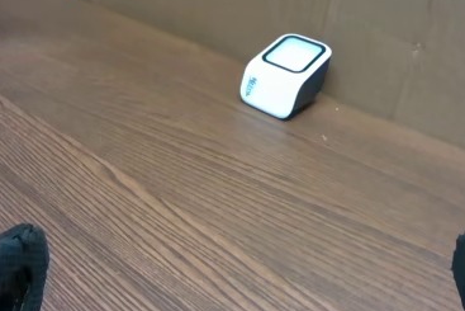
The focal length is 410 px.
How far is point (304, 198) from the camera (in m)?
0.423
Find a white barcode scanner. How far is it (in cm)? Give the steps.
Position in the image: (284, 72)
Edge pixels: (252, 59), (319, 88)
Apparent span = √((319 - 252)² + (88 - 59)²) = 73 px
Real span ≈ 10.9 cm
Depth = focal length · real span / apparent span = 410 · 10.9 / 73 = 61.2 cm
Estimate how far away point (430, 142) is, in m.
0.588
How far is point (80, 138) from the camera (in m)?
0.452
